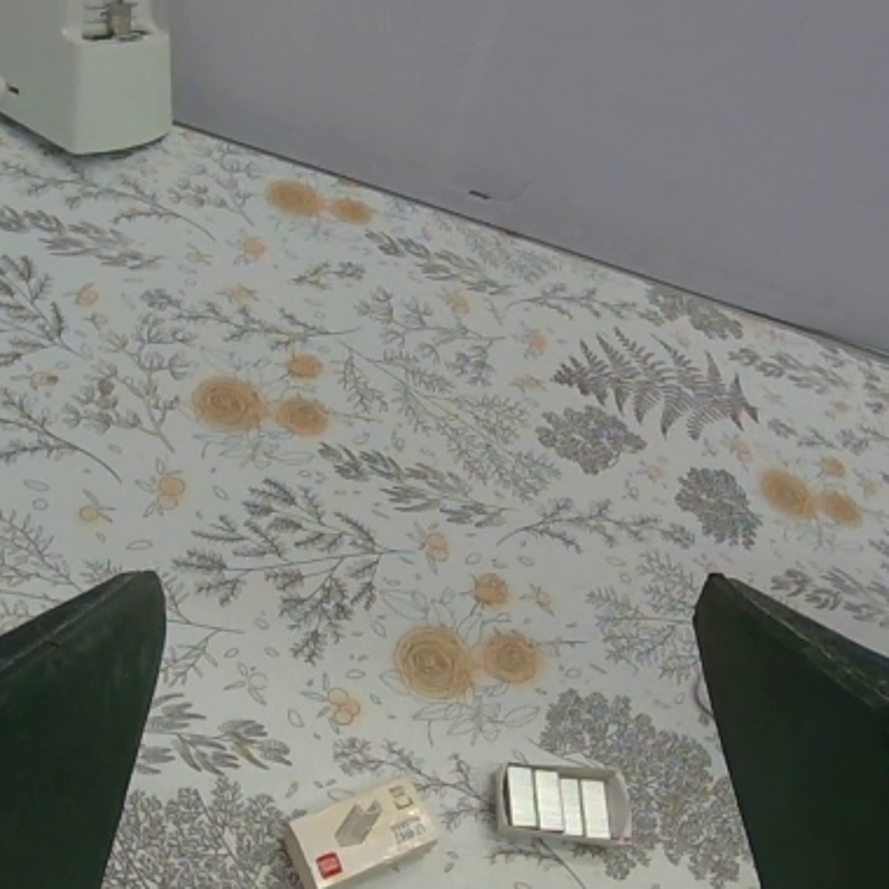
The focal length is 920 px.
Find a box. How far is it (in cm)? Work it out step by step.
Location: (368, 831)
Endpoints: (296, 864), (424, 807)
Apparent size = √((424 - 296)² + (864 - 807)²) = 140 px
Actual size ≈ 5.6 cm
Distance = focal length × actual size / apparent size = 920 × 5.6 / 140 = 36.8 cm
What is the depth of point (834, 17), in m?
0.582
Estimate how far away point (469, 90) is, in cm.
63.8
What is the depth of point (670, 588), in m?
0.517
